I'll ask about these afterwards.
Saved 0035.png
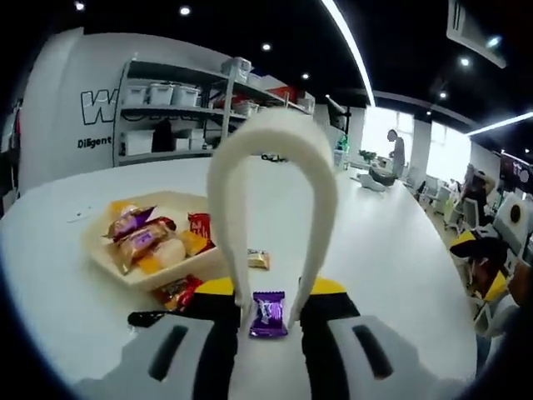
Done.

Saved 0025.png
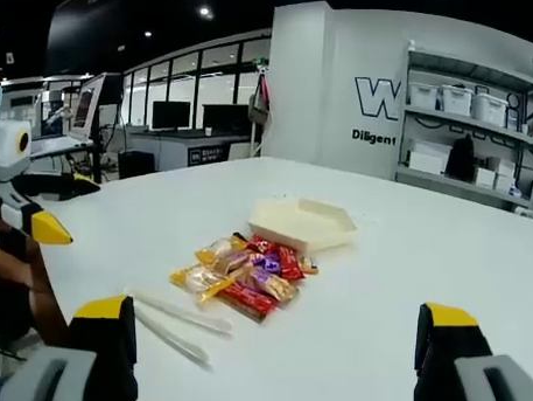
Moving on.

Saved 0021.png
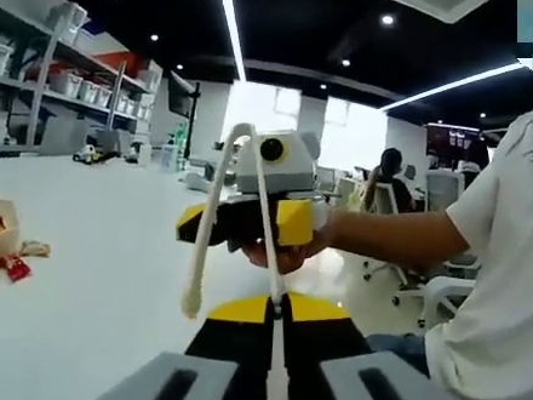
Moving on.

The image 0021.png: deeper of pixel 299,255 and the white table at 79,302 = pixel 299,255
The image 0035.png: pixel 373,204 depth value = 45.6 centimeters
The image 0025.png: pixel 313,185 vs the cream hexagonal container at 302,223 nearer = the cream hexagonal container at 302,223
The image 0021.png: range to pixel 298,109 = 561.0 centimeters
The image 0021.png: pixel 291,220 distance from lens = 13.2 centimeters
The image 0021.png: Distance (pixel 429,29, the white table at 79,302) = 380.6 centimeters
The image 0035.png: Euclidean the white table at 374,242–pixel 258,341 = 24.0 centimeters
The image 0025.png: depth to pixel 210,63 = 379.5 centimeters
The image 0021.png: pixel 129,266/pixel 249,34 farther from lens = pixel 249,34
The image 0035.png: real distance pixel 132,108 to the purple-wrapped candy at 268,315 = 202.3 centimeters
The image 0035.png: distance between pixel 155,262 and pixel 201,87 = 306.0 centimeters
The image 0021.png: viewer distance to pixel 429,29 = 223.7 centimeters
